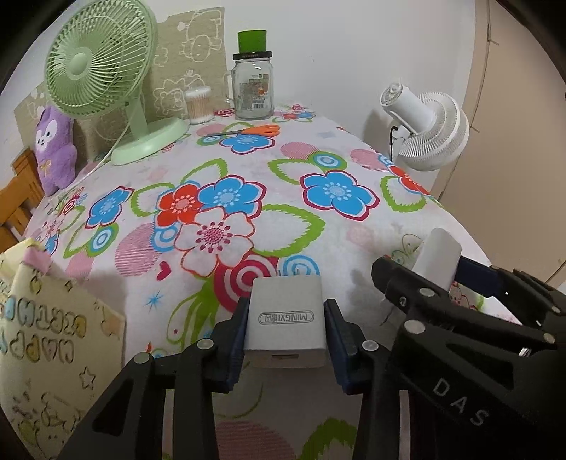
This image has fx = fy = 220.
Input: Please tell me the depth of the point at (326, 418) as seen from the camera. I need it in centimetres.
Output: 9.4
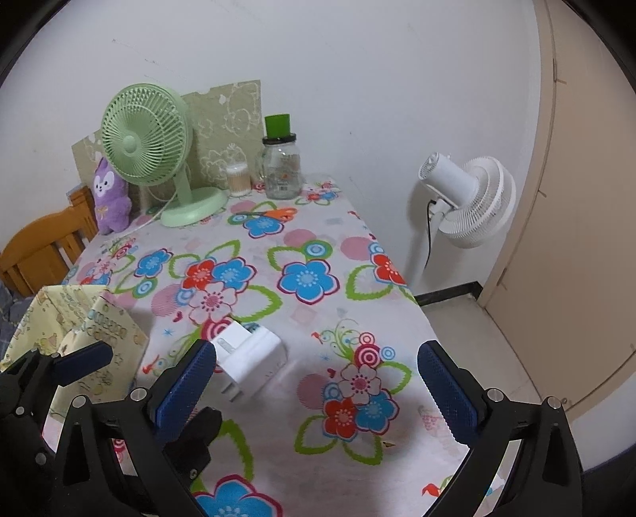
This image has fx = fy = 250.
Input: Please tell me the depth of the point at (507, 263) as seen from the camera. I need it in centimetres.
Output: 93.0
